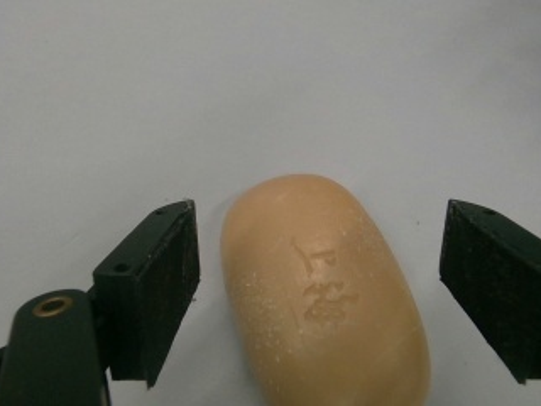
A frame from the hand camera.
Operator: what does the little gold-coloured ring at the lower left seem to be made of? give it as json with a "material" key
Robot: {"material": "metal"}
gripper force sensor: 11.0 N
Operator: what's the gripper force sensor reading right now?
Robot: 11.0 N
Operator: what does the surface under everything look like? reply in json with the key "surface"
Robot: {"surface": "plain, pale grey or white"}
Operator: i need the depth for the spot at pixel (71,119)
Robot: About 181 millimetres.
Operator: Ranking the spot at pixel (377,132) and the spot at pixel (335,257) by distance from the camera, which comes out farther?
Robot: The spot at pixel (377,132).
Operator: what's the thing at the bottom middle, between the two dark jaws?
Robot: a bar of soap
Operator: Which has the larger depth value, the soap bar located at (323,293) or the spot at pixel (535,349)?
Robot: The soap bar located at (323,293).
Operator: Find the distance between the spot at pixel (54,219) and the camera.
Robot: About 155 millimetres.
